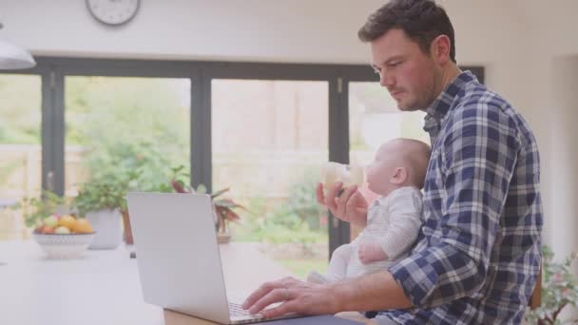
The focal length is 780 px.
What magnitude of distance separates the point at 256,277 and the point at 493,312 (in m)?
0.92

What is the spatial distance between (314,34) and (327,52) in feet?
0.47

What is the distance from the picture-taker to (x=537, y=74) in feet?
17.3

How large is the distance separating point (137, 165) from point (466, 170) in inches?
157

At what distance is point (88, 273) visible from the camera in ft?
8.18

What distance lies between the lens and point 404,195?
5.16 feet

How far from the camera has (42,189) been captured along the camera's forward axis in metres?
4.88

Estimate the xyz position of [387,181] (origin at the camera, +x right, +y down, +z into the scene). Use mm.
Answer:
(216, 43, 1701)

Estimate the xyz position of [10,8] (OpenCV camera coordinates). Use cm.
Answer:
(-167, -93, 466)

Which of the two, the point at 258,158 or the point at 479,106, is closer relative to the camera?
the point at 479,106

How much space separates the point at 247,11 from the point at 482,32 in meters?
1.61

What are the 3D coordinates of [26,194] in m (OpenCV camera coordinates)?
(-1.66, 0.20, 4.92)

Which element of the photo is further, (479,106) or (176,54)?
(176,54)

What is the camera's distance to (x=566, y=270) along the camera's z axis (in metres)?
4.70

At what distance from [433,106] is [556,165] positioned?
3.97m

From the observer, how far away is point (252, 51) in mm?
4945

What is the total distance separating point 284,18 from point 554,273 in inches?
90.7

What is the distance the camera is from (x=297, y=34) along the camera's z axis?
499 cm

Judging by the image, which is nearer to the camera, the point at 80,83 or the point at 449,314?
the point at 449,314

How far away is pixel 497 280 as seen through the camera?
1354 mm

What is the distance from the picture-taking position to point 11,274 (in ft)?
8.10
